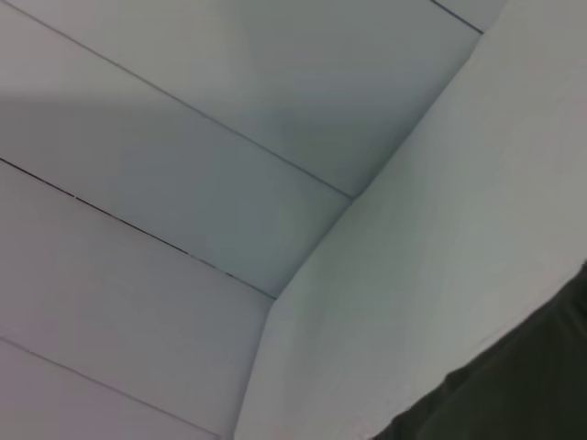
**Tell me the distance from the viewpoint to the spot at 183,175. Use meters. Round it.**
Somewhere near 1.16 meters.

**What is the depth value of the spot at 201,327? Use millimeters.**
It's roughly 1211 millimeters from the lens.

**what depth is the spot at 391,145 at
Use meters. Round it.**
The depth is 1.04 meters.

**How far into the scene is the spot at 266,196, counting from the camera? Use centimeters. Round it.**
I'd estimate 116 centimeters.

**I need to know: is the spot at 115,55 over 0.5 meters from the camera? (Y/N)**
Y.

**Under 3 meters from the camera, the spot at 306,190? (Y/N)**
Y.

